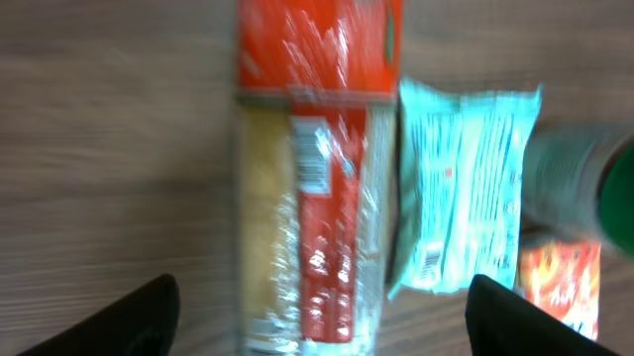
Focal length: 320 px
Question: In photo terms, if a rope tied to the crinkled orange plastic packet at (560, 266) is pulled leftwards, does the crinkled orange plastic packet at (560, 266) move toward the centre or away from the centre?
A. toward the centre
B. away from the centre
Answer: A

Question: Would sliding the crinkled orange plastic packet at (560, 266) a little leftward in the image bring it nearer to the pasta package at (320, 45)?
A. yes
B. no
Answer: A

Question: With a dark bar growing down from the image's top, would the ribbed green cap at (617, 192) stay uncovered longer than the crinkled orange plastic packet at (560, 266)?
A. yes
B. no
Answer: B

Question: If the wrist camera were rolled a full turn about its viewing axis before the shot, which side of the ribbed green cap at (617, 192) would the pasta package appear on, left or right?
A. right
B. left
Answer: B

Question: Treating the image as a 2D array with row 0 at the bottom, is the ribbed green cap at (617, 192) in a lower-numbered row than the crinkled orange plastic packet at (560, 266)?
A. yes
B. no
Answer: B

